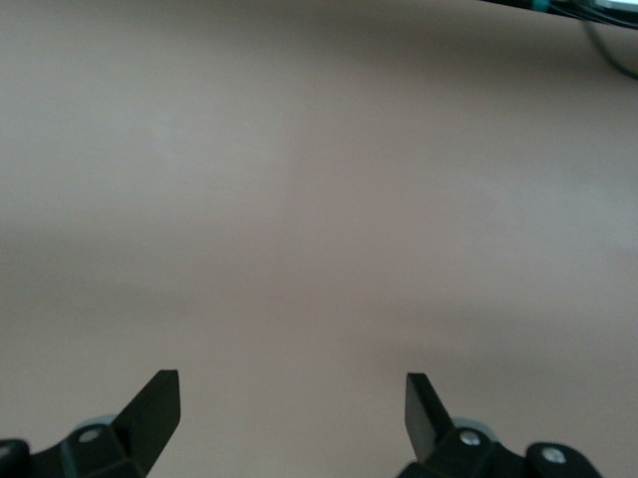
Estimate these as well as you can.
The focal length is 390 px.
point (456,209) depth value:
534 millimeters
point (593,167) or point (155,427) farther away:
Point (593,167)
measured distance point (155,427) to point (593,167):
604 millimeters
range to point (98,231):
555 millimeters
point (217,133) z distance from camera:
537 millimeters
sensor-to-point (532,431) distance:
556 millimeters
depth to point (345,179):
536 millimeters
